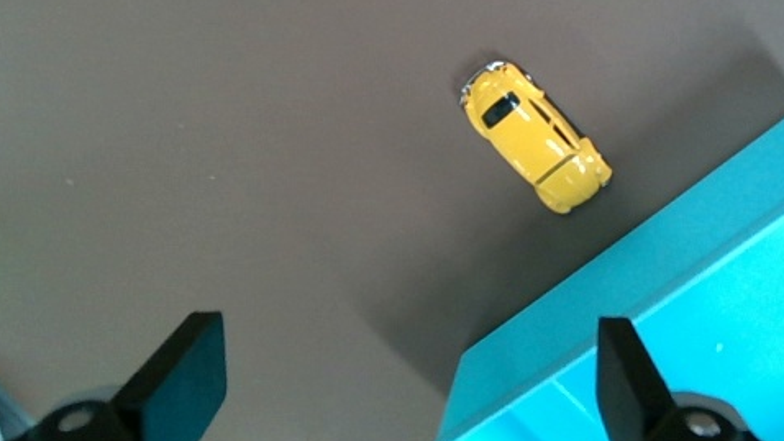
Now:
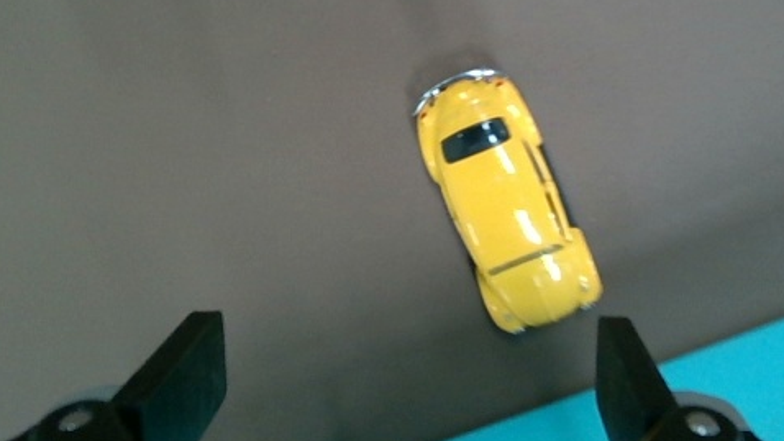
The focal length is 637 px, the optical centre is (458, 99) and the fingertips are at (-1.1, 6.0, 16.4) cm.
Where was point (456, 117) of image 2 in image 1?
[486, 98]
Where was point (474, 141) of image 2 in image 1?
[502, 109]
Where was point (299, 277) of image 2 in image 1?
[424, 225]
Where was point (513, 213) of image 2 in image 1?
[542, 142]
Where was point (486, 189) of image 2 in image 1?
[518, 135]
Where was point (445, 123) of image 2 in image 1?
[480, 104]
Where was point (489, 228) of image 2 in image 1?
[528, 158]
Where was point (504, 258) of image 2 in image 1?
[543, 171]
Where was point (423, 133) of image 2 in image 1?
[470, 114]
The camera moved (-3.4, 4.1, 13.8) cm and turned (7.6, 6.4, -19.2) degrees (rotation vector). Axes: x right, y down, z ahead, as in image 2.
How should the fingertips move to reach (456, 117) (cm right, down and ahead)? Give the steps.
Same point in image 1: (486, 98)
Lens distortion: small
With the camera's turn undone = (486, 98) rotated by (-7.6, -6.4, 19.2) degrees = (401, 179)
Disparity in y = 179 - 117 = 62 px
Pixels from centre = 179 - 99 = 80 px
Depth = (focal length × move down - pixels from centre × move ahead) / disparity = (637 × 4.1 - 80 × 13.8) / 62 = (2611.7 - 1104) / 62 = 1507.7 / 62 = 24.3 cm
Right of the camera = (x - centre x) × depth / focal length = (456 - 458) × 24.3 / 637 = -0.1 cm
Down from the camera = (y - centre y) × depth / focal length = (117 - 99) × 24.3 / 637 = 0.7 cm
Offset = (right, down, depth) - fingertips = (-0.1, 0.7, 24.3) - (-1.1, 6.0, 16.4) = (1.0, -5.3, 7.9) cm
Would the fingertips close on that exact spot? no
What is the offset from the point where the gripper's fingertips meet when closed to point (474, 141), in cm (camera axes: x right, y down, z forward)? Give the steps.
Same point in image 1: (502, 109)
Lens distortion: small
With the camera's turn undone = (502, 109) rotated by (-7.6, -6.4, 19.2) degrees = (412, 195)
Disparity in x = 412 - 474 = -62 px
Pixels from centre = 412 - 458 = -46 px
Depth = (focal length × move right - pixels from centre × move ahead) / disparity = (637 × (-3.4) - (-46) × 13.8) / (-62) = (-2165.8 - (-634.8)) / (-62) = -1531 / (-62) = 24.7 cm
Right of the camera = (x - centre x) × depth / focal length = (474 - 458) × 24.7 / 637 = 0.6 cm
Down from the camera = (y - centre y) × depth / focal length = (141 - 99) × 24.7 / 637 = 1.6 cm
Offset = (right, down, depth) - fingertips = (0.6, 1.6, 24.7) - (-1.1, 6.0, 16.4) = (1.7, -4.4, 8.3) cm
Would the fingertips close on that exact spot? no
